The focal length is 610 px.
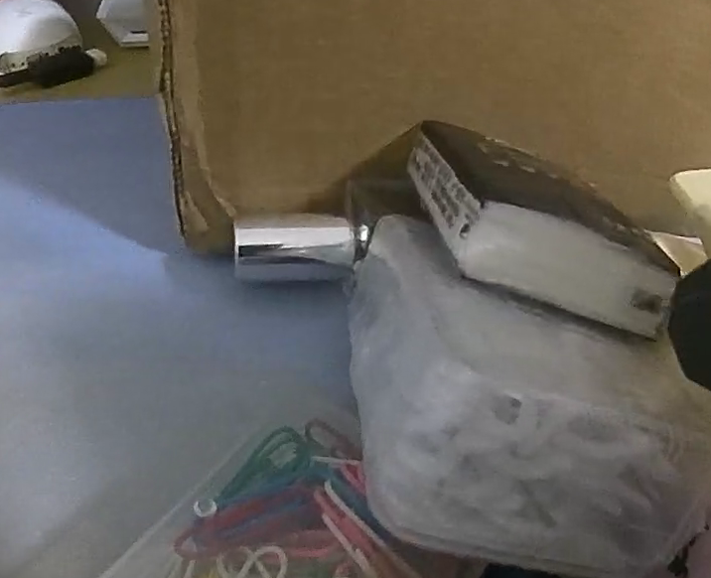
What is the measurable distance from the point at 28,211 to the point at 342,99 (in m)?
0.119

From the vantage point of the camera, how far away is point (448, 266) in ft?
0.376

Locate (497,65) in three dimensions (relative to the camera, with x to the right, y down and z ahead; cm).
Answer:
(3.8, -5.8, 14.9)

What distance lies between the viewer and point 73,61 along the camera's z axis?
0.952 ft

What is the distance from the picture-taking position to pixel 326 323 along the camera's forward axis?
0.165m

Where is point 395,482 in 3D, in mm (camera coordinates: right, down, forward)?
(6, 28, 86)

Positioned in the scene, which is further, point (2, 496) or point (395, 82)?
point (395, 82)

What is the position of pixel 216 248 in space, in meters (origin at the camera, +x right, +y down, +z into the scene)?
(-0.039, -0.012, 0.173)

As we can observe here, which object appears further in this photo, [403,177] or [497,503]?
[403,177]

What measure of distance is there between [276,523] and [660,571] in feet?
0.255

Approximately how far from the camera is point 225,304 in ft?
0.544

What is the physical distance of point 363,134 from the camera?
0.155m

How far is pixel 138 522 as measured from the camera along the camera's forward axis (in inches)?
4.43

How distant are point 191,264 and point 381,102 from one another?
7.4cm

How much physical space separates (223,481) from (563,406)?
73 millimetres

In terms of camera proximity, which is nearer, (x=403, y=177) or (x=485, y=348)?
(x=485, y=348)

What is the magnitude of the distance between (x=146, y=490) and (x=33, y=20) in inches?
11.68

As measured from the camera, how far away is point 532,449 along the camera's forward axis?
3.28 inches

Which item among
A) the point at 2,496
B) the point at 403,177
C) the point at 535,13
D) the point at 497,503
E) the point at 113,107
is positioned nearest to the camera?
the point at 497,503

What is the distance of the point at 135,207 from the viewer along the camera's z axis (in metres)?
0.197

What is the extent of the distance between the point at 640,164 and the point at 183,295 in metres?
0.148

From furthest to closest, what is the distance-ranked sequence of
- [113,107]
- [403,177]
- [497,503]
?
[113,107] → [403,177] → [497,503]

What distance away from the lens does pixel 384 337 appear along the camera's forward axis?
0.107m
